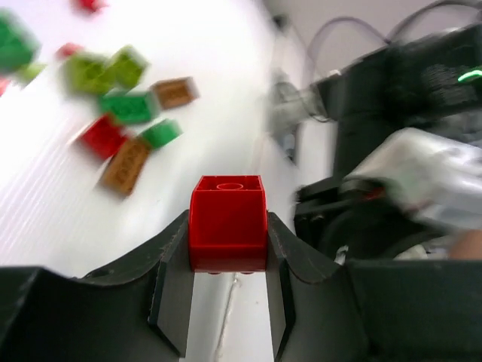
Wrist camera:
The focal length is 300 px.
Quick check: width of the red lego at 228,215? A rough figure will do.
The red lego at 228,215: about 32 millimeters.
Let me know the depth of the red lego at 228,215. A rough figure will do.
Estimated at 126 millimeters.
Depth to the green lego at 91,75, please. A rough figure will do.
Somewhere near 287 millimeters.
